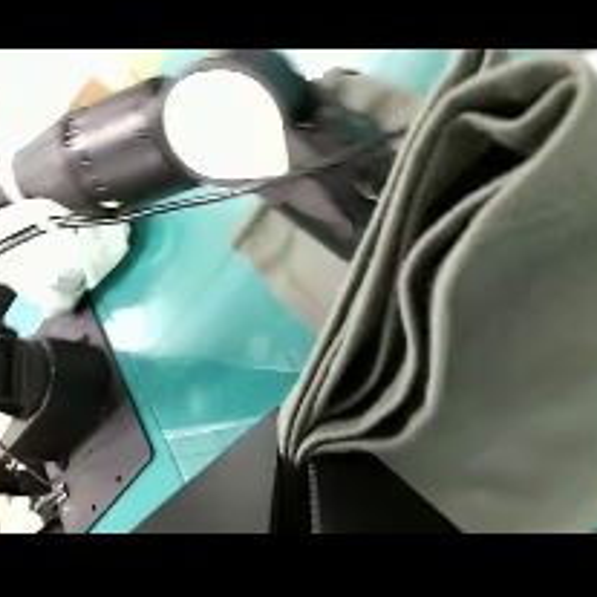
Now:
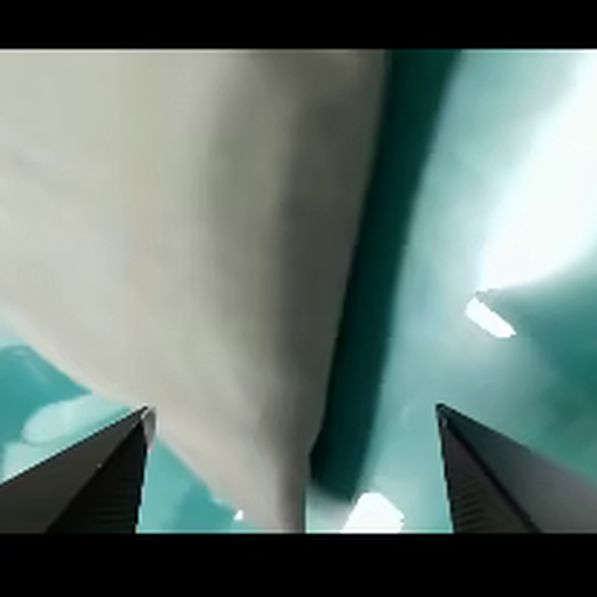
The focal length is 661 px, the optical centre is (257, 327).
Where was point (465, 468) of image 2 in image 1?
on the gripper
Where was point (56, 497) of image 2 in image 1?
on the gripper
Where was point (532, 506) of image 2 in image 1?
on the gripper
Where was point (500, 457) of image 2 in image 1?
on the gripper
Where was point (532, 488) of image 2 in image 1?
on the gripper
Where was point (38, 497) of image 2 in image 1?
on the gripper
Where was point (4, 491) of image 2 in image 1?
on the gripper
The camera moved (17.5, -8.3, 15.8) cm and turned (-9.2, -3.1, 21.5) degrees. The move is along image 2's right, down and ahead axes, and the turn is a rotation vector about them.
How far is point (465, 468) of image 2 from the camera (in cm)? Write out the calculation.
Match in image 1: it moves with the camera, so can't triangulate
Depth ≈ 14.8 cm
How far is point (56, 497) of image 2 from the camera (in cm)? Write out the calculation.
Match in image 1: it moves with the camera, so can't triangulate
Depth ≈ 11.8 cm
